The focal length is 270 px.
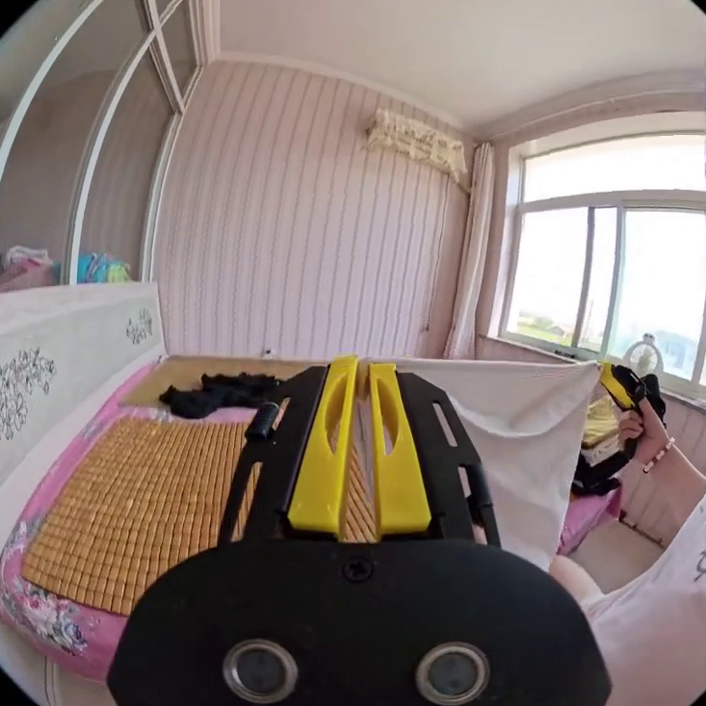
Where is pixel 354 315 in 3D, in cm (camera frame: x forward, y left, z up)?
(233.5, -1.5, 32.4)

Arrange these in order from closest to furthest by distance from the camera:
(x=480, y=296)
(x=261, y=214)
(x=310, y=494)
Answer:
(x=310, y=494)
(x=261, y=214)
(x=480, y=296)

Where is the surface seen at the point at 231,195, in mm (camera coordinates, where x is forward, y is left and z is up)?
(1692, 902, 1151)

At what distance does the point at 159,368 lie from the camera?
1674mm

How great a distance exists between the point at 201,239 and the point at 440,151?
2.169m

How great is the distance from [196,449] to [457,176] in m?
2.919

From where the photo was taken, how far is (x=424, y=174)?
211.1cm

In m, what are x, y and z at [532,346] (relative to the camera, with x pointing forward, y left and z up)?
(2.108, -1.601, 0.065)

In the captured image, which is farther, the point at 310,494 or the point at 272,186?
the point at 272,186

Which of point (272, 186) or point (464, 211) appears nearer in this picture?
point (272, 186)

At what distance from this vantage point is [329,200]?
1944mm

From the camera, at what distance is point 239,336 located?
80.85 inches

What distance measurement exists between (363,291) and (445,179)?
54.11 inches

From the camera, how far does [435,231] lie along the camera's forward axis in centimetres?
232.8

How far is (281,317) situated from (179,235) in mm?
1017

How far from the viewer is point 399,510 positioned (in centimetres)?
6.2

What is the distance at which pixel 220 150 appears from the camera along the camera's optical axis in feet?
5.056

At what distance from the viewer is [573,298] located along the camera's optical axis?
5.801 ft

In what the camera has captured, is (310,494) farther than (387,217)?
No

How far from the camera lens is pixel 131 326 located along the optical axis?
1341 mm

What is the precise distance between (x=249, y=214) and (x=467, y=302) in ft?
6.787

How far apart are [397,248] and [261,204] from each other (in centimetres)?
118.3

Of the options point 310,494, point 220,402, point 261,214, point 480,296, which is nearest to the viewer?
point 310,494
